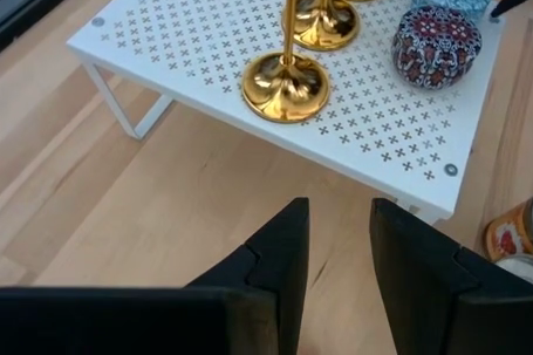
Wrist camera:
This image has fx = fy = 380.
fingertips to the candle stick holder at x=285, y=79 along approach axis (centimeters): 18.1
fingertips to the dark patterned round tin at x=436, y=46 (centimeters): 20.3
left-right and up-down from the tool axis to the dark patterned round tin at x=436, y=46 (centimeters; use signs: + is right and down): [8.4, -3.1]
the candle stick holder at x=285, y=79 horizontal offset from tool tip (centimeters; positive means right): -2.4
